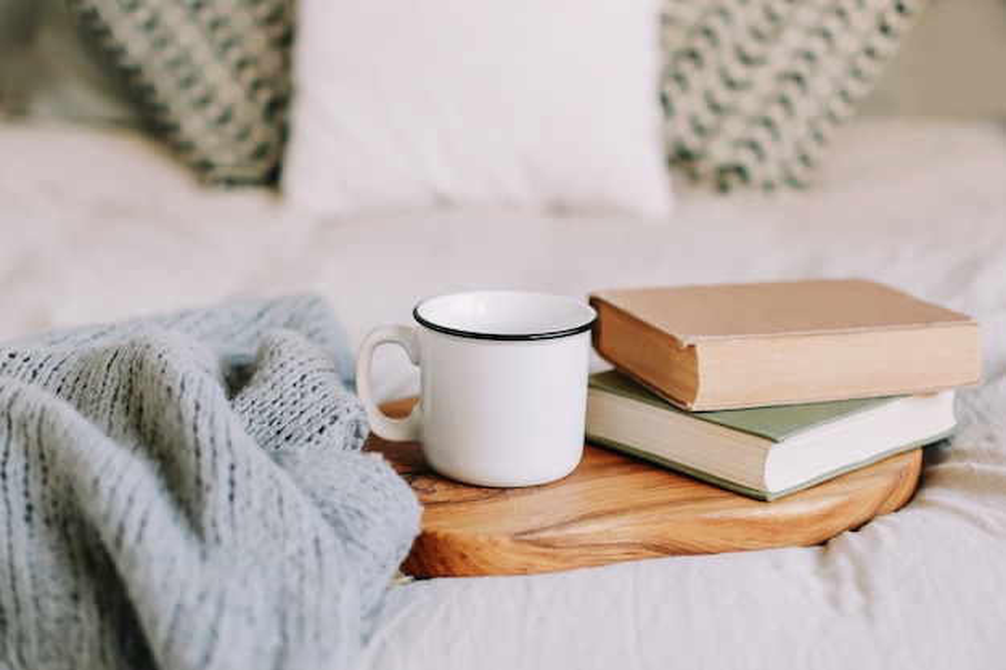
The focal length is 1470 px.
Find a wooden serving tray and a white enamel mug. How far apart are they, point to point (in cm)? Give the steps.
Wooden serving tray: pixel (621, 511), depth: about 69.0 cm
White enamel mug: pixel (492, 384), depth: about 69.8 cm
Gap in the image plane: about 8.4 cm
Depth gap = 69.8 - 69.0 = 0.8 cm
Total distance = sqrt(gap in the image plane^2 + depth gap^2) = sqrt(8.4^2 + 0.8^2) = 8.4 cm
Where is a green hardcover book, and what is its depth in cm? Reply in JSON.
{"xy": [764, 434], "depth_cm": 69.1}
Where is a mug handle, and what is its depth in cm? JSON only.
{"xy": [365, 389], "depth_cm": 74.2}
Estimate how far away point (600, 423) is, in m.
0.766
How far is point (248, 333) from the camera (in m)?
0.806
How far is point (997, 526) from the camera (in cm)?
68.6
